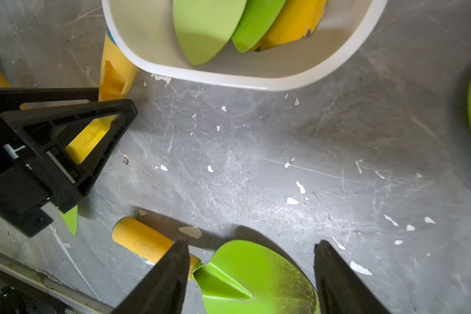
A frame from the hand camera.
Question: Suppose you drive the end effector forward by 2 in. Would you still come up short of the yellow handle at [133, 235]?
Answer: Yes.

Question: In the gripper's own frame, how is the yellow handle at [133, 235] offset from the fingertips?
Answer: Left: 0.11 m, down: 0.08 m, forward: 0.07 m.

